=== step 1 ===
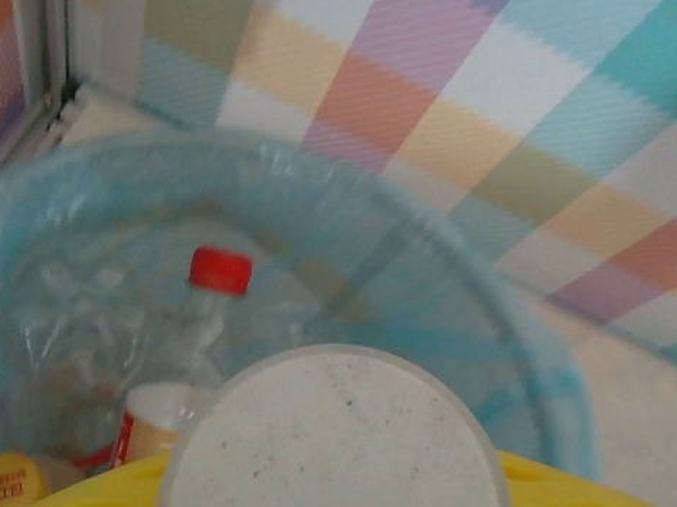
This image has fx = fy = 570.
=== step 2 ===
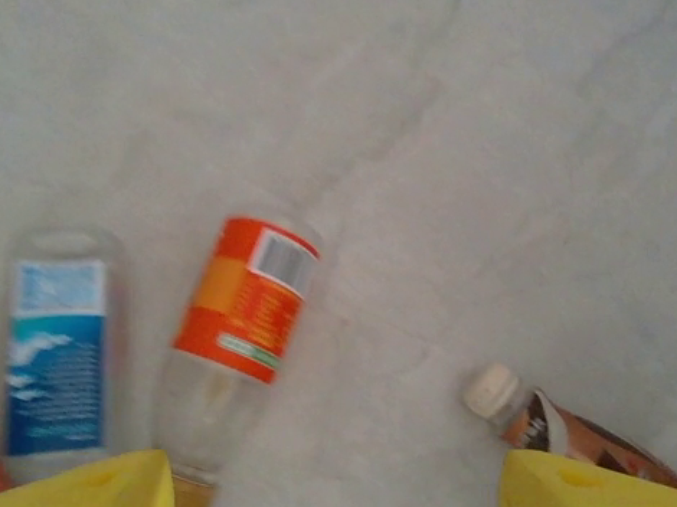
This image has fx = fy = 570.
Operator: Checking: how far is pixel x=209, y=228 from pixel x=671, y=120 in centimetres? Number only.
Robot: 38.3
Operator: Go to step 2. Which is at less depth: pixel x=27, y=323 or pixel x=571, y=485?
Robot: pixel x=571, y=485
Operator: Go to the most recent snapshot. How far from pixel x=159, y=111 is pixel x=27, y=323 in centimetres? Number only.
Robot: 17.0
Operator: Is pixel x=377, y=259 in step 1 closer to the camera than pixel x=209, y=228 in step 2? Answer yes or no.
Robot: yes
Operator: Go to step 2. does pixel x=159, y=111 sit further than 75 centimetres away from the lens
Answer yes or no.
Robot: no
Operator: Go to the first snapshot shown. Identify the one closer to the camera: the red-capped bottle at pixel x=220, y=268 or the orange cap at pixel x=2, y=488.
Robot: orange cap
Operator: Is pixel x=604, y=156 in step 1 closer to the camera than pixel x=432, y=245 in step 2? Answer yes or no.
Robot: no
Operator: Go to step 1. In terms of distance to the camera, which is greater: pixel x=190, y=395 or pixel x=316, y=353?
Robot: pixel x=190, y=395
